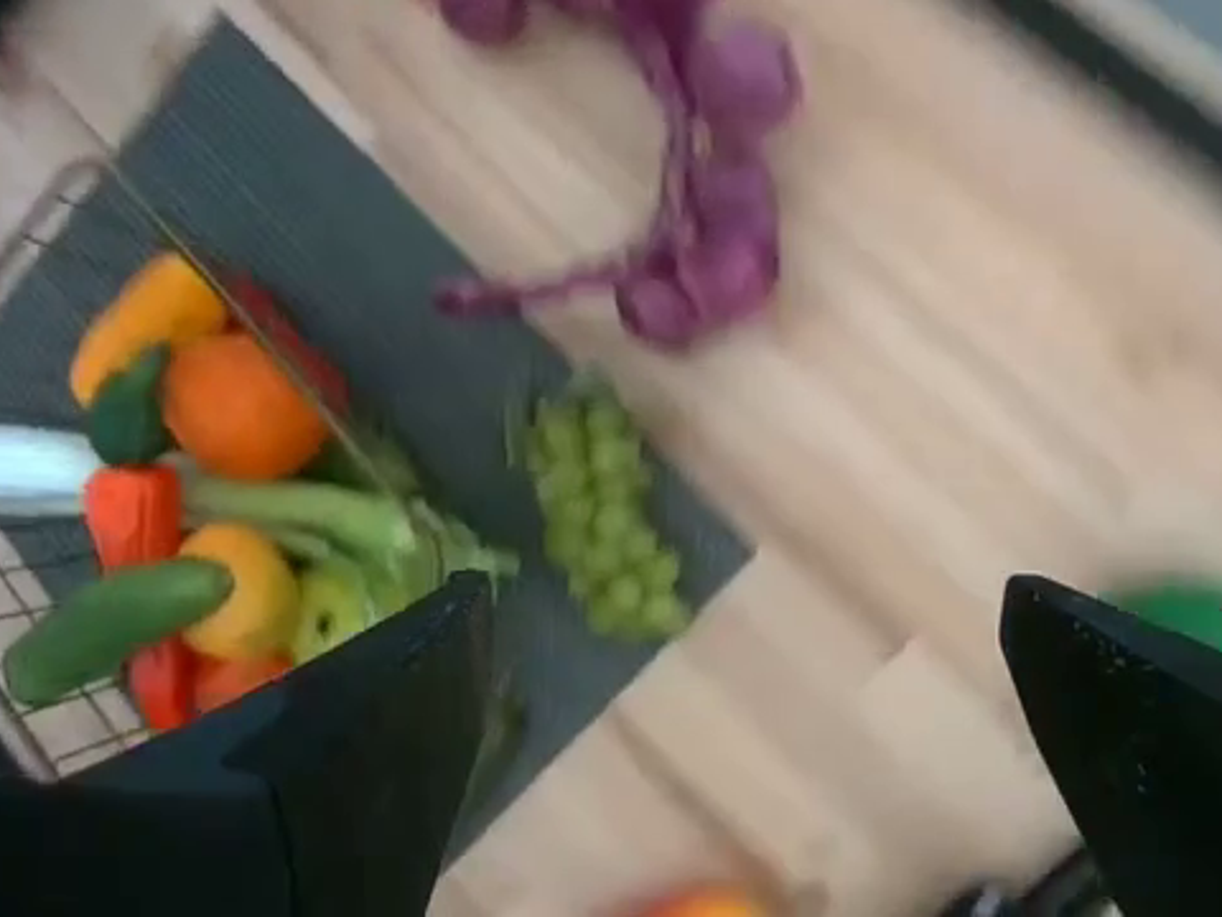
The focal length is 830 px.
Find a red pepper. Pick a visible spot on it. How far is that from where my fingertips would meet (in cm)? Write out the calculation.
Where the fingertips would meet: pixel (758, 605), depth: about 10.9 cm
Red pepper: pixel (133, 495), depth: about 38.3 cm
Forward = object depth - fingertip depth = 38.3 - 10.9 = 27.4 cm
Right of the fingertips: about -26.4 cm
Down from the fingertips: about -0.4 cm
Total distance = sqrt(forward^2 + right^2 + down^2) = sqrt(27.4^2 + (-26.4)^2 + (-0.4)^2) = 38.1 cm
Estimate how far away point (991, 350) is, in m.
0.40
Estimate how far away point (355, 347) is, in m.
0.49
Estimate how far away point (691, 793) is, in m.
0.43
